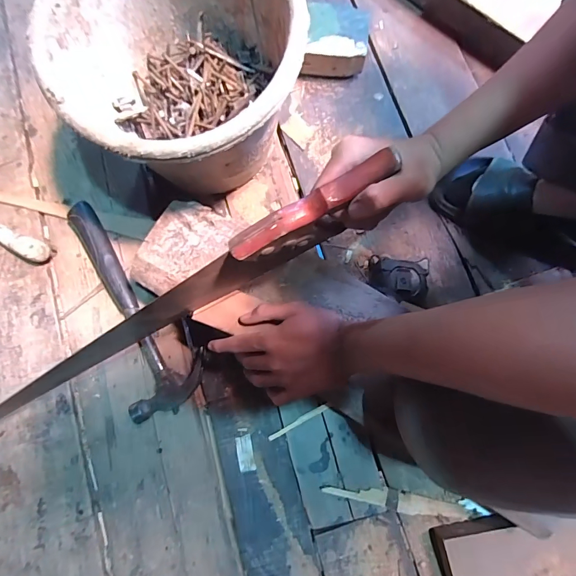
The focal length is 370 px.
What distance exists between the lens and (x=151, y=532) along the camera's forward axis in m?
0.474

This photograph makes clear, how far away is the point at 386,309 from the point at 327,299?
73 millimetres

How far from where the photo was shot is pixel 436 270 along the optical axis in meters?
0.536

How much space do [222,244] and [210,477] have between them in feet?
1.030

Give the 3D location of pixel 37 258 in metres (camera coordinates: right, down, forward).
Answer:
(-0.352, -0.041, 0.517)

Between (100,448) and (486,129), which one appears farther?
(100,448)

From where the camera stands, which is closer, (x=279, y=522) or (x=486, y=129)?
(x=486, y=129)

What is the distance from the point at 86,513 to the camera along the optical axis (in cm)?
47.5

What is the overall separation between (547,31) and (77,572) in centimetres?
74.3

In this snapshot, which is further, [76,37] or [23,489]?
[23,489]

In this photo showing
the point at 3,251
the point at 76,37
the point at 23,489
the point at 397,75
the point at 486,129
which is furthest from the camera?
the point at 397,75

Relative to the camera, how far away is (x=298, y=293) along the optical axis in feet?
1.473

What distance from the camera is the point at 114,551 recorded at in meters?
0.472

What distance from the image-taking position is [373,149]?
28.6cm

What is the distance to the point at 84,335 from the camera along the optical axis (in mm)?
520

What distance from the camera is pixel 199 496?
48.7 centimetres

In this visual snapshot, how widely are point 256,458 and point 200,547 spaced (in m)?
0.133

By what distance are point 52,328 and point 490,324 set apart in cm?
54.6

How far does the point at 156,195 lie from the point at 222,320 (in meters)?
0.251

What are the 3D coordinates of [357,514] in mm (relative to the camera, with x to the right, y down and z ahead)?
(91, 293, 472)

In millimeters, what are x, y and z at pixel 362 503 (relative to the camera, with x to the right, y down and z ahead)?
(97, 279, 472)

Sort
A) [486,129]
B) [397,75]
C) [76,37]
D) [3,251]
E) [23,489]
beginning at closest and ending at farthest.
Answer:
[486,129], [76,37], [23,489], [3,251], [397,75]

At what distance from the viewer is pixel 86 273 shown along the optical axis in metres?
0.536
